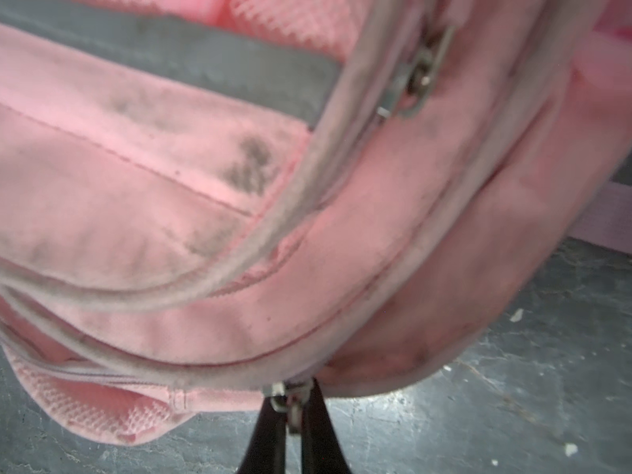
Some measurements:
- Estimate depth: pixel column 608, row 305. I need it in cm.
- The distance from the camera to pixel column 608, row 305 is 12.6 cm.
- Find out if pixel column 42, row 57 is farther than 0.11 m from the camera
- No.
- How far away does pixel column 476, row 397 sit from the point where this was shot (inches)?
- From the viewpoint of this photo, pixel column 476, row 397 is 5.5 in away.
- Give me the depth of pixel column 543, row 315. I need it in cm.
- The z-distance from the camera to pixel column 543, row 315 is 13.1 cm.
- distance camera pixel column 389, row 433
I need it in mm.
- The distance between the lens and pixel column 389, row 433 is 150 mm.
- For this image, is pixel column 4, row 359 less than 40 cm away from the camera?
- Yes.
